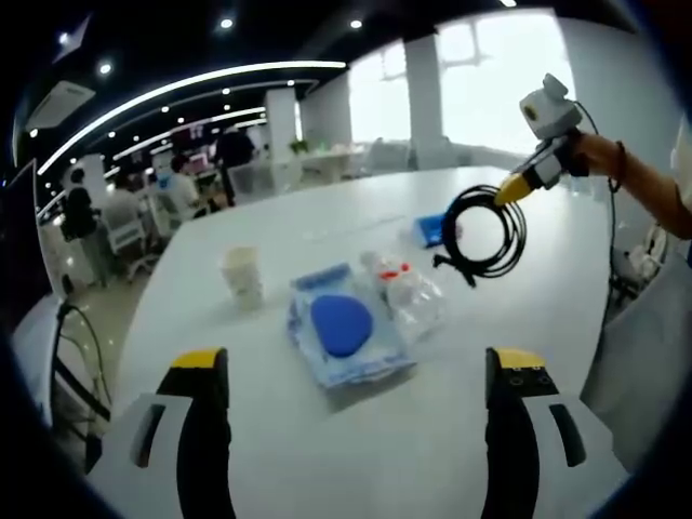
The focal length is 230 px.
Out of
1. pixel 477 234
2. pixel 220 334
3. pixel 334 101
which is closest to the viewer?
pixel 220 334

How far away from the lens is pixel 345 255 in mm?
460

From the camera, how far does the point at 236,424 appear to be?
0.531 feet

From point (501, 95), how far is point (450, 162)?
1234 millimetres

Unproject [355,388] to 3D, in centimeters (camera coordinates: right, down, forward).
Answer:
(0.0, 13.9, 20.8)

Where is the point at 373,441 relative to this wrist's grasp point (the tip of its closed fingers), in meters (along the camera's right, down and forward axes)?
(0.019, 0.117, 0.029)

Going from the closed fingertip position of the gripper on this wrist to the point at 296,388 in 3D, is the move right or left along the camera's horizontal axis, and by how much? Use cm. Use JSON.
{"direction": "left", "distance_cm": 5.9}

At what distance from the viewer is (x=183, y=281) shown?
40.3cm

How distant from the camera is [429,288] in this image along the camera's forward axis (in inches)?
11.40

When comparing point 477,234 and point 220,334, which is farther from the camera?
point 477,234

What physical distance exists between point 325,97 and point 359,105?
55.39 inches

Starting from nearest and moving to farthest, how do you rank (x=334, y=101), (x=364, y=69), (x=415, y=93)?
(x=415, y=93) < (x=364, y=69) < (x=334, y=101)

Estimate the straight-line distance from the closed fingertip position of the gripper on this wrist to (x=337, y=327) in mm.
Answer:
158

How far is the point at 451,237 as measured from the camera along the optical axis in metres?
0.24

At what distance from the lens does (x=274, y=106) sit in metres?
4.48

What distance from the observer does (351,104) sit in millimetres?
3966

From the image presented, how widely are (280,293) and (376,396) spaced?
0.23 metres

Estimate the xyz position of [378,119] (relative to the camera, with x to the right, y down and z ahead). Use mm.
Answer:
(421, -2338, 3502)

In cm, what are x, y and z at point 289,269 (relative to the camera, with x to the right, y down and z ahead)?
(-12.5, 3.1, 42.6)

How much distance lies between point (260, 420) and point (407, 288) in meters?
0.23

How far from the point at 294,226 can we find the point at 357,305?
39.0 centimetres

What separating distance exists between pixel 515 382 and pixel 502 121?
8.782 ft

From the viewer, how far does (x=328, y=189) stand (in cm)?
101.5

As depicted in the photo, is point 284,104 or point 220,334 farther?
point 284,104

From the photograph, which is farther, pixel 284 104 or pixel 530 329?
pixel 284 104

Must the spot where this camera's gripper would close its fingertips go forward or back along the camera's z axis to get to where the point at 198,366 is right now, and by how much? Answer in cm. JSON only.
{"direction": "back", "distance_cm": 5.2}

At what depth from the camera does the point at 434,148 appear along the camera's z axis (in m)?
1.52
